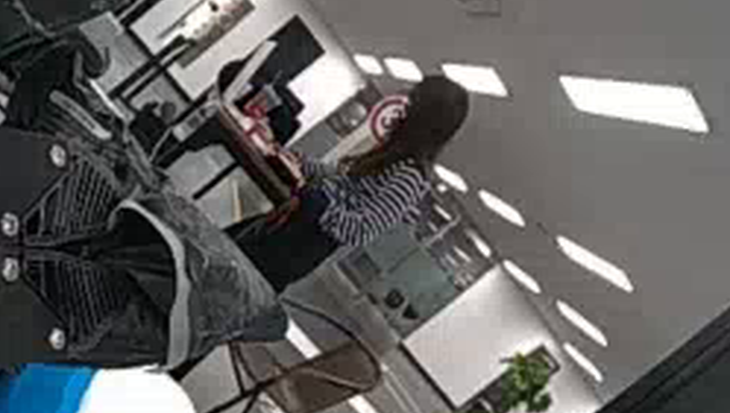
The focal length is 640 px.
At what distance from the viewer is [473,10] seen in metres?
4.68

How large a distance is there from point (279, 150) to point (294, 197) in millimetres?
146

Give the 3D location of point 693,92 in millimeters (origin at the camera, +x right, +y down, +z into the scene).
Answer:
(1594, -553, 3202)

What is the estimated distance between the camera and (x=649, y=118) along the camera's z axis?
12.040 ft

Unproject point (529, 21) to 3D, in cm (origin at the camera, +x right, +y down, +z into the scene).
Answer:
(102.7, -116.0, 413.5)

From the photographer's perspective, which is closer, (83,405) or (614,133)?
(83,405)

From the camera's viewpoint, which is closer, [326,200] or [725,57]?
[326,200]

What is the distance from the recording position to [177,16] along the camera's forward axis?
5.50 m

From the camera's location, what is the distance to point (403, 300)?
6114mm

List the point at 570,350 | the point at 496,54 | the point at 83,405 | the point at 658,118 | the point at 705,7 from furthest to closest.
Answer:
1. the point at 570,350
2. the point at 496,54
3. the point at 658,118
4. the point at 705,7
5. the point at 83,405

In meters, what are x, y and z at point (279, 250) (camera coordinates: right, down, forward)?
(-0.262, 0.136, 1.932)

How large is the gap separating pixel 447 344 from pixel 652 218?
2.34m

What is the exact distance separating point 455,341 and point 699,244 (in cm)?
251.8

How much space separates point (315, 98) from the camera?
6.17 metres

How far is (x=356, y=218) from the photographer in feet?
6.57

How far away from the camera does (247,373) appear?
2.21m

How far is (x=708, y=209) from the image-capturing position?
12.542 ft

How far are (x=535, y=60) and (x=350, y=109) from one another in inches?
90.82

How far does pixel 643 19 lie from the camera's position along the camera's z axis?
318.8 centimetres

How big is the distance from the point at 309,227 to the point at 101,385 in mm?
1334

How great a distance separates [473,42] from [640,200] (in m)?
1.71

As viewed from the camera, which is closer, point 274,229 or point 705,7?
point 274,229

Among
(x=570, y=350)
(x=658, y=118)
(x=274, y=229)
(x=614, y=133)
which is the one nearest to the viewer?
(x=274, y=229)
